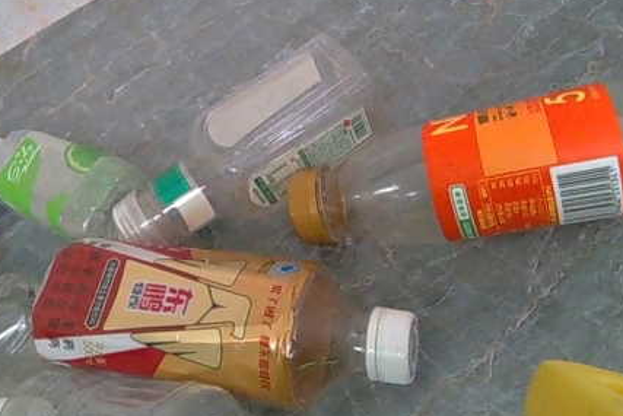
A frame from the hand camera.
In a sideways sweep starting at the far left edge of the camera view, does the gripper line up with the orange-label bottle seen at (x=512, y=171) before or after its current spot?
after
Would someone who claims the red-and-gold bottle seen at (x=193, y=317) lies right of the image centre be mistaken?
yes
To get the red-and-gold bottle seen at (x=193, y=317) out of the picture by the longest sideways route, do I slide it right or left?
right
Sweeping upward from the bottom border of the picture, would the red-and-gold bottle seen at (x=193, y=317) be reached before the orange-label bottle seen at (x=512, y=171)?
yes
Poking the orange-label bottle seen at (x=512, y=171) so it moves away from the image's vertical centre line: left or right side?
left
